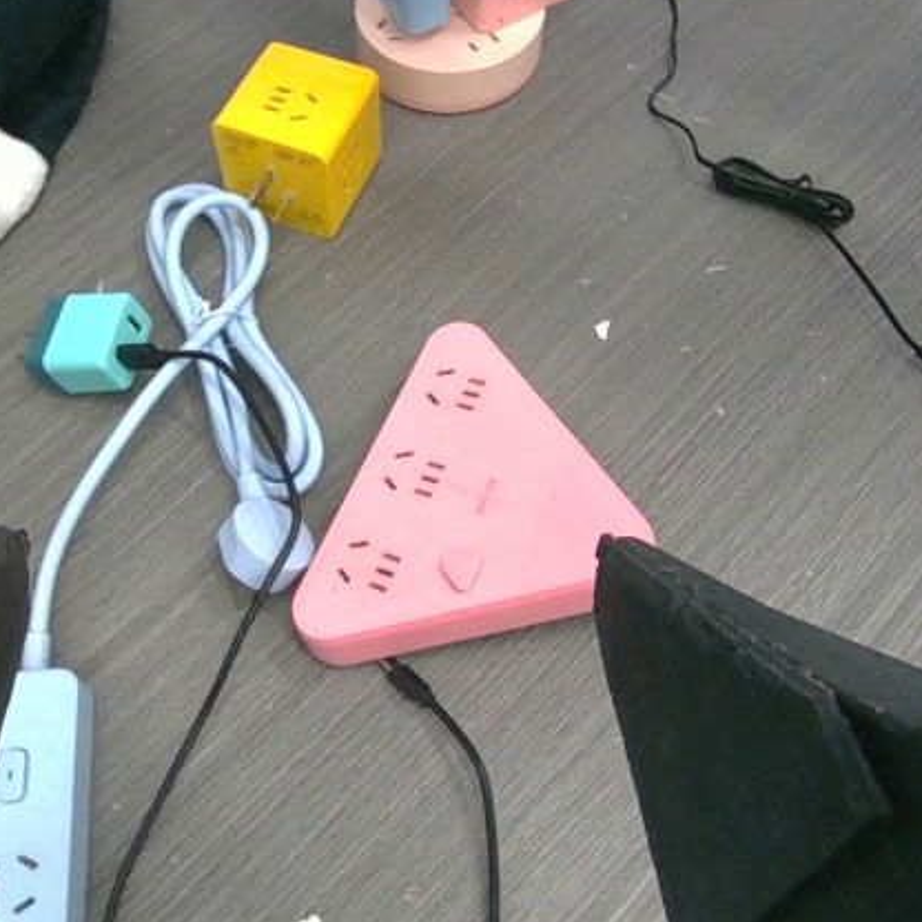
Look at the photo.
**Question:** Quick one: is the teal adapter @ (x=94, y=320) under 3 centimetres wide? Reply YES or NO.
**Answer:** NO

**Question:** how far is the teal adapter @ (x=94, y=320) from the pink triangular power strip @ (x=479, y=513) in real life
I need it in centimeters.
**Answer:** 18.9 centimetres

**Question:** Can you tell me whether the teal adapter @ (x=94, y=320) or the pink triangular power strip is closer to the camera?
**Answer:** The pink triangular power strip

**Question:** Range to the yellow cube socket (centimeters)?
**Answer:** 42.9 centimetres

